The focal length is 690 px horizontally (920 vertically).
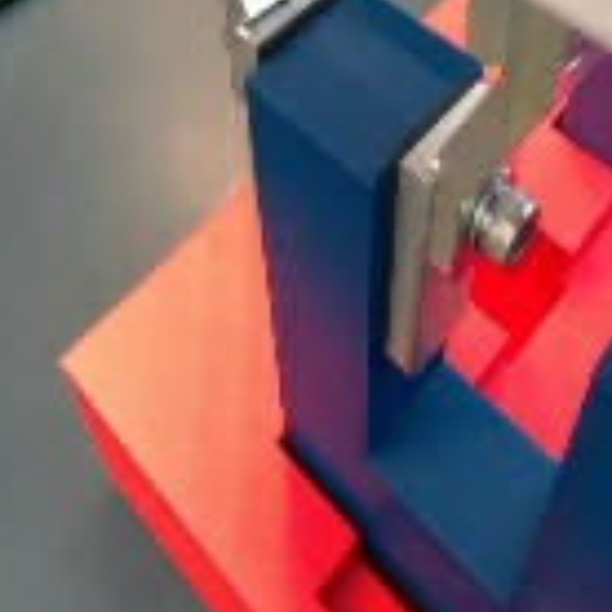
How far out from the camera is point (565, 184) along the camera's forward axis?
0.775 ft

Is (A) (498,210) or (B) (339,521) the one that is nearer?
(A) (498,210)

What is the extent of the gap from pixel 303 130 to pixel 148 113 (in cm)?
23.8

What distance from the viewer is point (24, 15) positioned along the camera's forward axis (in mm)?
385

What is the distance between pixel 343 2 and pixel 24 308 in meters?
0.198

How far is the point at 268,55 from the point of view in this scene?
0.134 metres

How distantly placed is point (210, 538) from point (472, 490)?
6.8cm

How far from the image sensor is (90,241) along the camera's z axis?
0.999ft

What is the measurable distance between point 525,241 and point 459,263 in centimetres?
1.2

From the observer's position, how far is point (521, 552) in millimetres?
154

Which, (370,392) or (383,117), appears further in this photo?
(370,392)

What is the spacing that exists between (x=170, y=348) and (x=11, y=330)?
10.8 cm

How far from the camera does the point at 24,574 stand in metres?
0.232

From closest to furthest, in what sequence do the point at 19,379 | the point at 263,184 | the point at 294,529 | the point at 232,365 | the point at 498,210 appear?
the point at 498,210 → the point at 263,184 → the point at 294,529 → the point at 232,365 → the point at 19,379

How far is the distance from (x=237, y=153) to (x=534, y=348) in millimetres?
164

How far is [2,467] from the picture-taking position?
0.830 ft

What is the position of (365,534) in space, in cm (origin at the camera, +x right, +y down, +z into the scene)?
(1.7, 4.8, 18.8)

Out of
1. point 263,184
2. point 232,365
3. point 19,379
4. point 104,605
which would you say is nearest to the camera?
point 263,184

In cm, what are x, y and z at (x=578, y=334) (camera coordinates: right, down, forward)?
(8.7, 0.7, 21.8)

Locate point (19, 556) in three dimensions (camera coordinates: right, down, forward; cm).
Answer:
(-9.9, 6.5, 23.6)

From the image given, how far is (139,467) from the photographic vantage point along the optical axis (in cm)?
19.2

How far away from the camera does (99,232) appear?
1.008 ft
